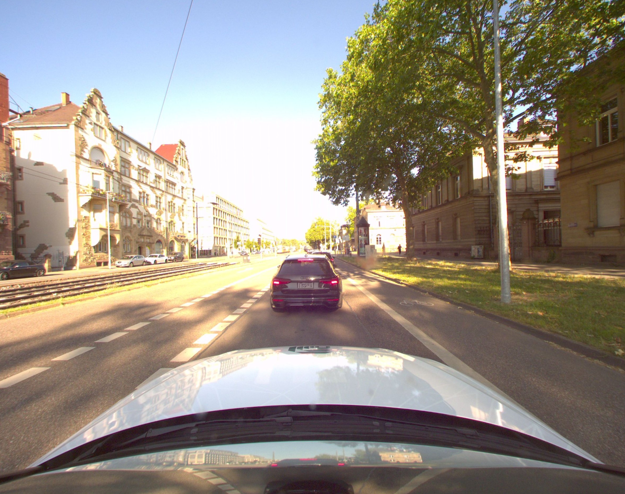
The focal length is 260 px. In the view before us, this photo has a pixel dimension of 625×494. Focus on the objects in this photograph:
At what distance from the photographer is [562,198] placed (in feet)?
47.4

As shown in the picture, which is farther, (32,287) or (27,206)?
(27,206)

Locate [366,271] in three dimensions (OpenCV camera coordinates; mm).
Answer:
(3791, 1695, 18274)

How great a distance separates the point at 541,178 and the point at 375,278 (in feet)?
63.2

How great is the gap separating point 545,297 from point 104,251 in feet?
136

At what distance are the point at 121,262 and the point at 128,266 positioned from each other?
2.74ft

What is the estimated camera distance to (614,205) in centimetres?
1220

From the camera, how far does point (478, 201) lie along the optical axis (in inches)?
860

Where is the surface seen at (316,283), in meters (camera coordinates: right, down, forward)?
(0.09, 0.84, 6.00)

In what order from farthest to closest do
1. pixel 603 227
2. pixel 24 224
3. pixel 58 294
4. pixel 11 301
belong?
pixel 24 224, pixel 603 227, pixel 58 294, pixel 11 301

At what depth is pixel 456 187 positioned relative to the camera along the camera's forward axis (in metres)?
25.1

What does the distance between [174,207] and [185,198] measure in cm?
491

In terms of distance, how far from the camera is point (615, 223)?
12203 mm

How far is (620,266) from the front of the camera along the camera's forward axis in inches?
463

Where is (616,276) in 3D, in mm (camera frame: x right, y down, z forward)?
(10304, 987, 8968)

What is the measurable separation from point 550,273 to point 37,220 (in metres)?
43.9

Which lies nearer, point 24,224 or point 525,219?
point 525,219

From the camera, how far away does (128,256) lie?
31.1 m

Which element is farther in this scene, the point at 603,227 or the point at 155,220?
the point at 155,220

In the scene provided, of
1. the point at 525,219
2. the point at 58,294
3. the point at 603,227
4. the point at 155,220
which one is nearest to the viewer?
the point at 58,294

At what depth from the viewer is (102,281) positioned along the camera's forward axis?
14966mm

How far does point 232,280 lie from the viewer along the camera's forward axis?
12767 mm

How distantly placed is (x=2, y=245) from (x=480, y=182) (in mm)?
40772
